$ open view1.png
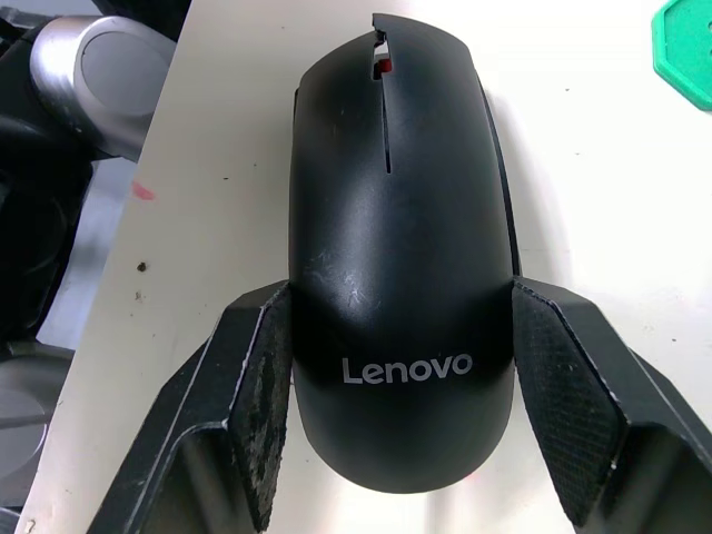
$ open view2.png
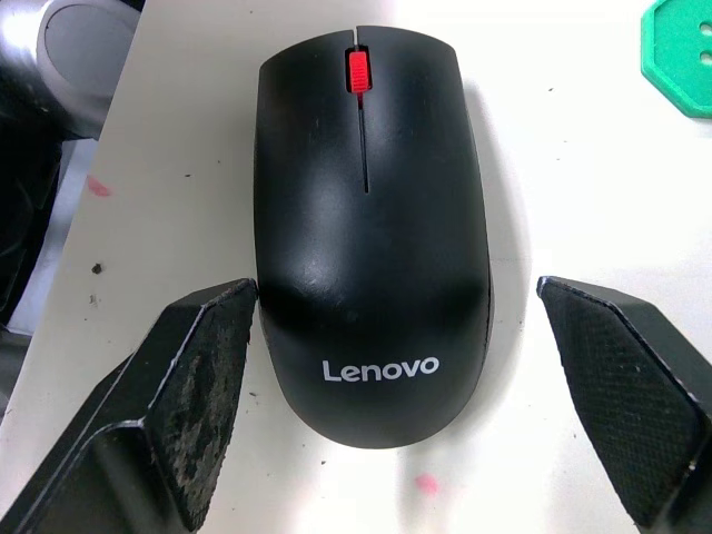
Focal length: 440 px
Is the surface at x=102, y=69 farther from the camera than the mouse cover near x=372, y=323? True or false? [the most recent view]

True

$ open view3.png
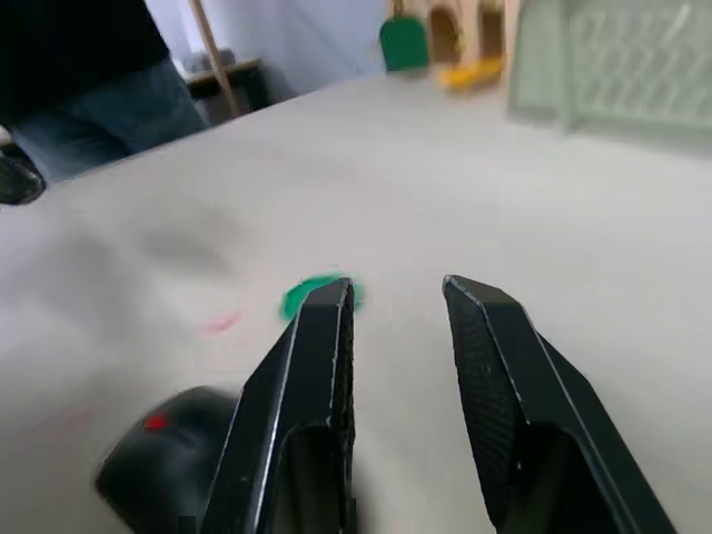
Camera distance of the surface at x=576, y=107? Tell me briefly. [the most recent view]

Maybe 15.6 inches.

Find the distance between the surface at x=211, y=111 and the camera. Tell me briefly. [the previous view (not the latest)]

Close to 5.4 inches.

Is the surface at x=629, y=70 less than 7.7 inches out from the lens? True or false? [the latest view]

False

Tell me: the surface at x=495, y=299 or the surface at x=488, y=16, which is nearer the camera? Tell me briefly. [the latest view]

The surface at x=495, y=299 is closer to the camera.

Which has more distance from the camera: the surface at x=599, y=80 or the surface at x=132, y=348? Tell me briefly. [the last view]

The surface at x=599, y=80 is the more distant one.

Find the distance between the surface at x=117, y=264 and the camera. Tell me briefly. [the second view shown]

5.2 inches or so.

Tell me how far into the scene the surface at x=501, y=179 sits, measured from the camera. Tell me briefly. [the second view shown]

Roughly 5.2 inches.

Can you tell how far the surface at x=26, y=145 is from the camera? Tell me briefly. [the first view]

It's 9.9 inches away.

